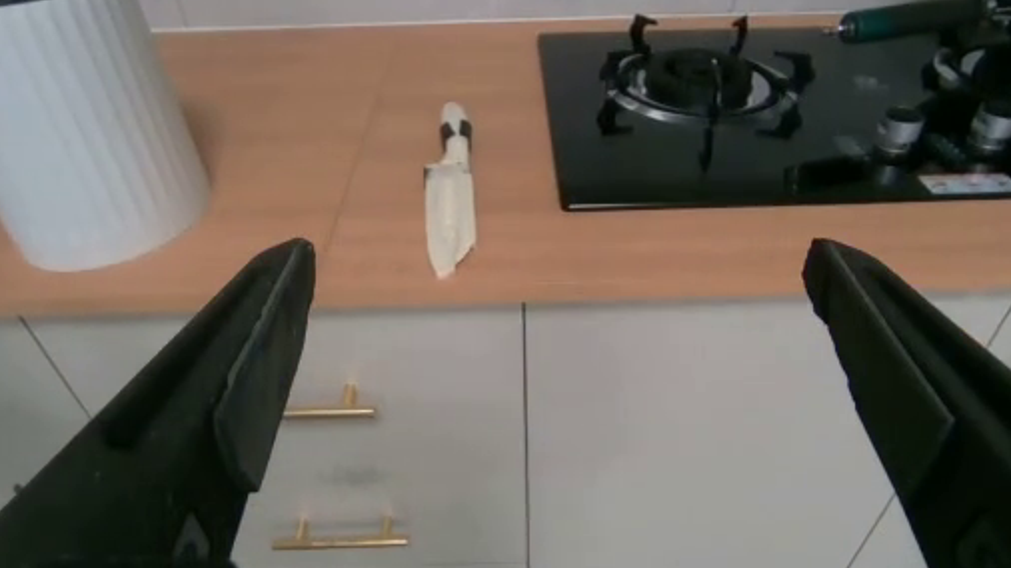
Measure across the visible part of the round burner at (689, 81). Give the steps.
Physical size ≈ 10.5 cm
Edge pixels: (644, 81), (750, 81)
Apparent size = 750 - 644 = 106 px
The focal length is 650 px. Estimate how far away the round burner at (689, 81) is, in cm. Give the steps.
Distance = focal length * physical size / apparent size = 650 * 10.5 / 106 = 64.4 cm
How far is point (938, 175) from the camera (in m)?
0.546
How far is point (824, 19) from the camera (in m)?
0.858
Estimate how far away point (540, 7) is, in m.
0.883
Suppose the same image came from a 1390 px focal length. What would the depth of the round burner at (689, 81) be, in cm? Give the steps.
Distance = focal length * physical size / apparent size = 1390 * 10.5 / 106 = 137.7 cm
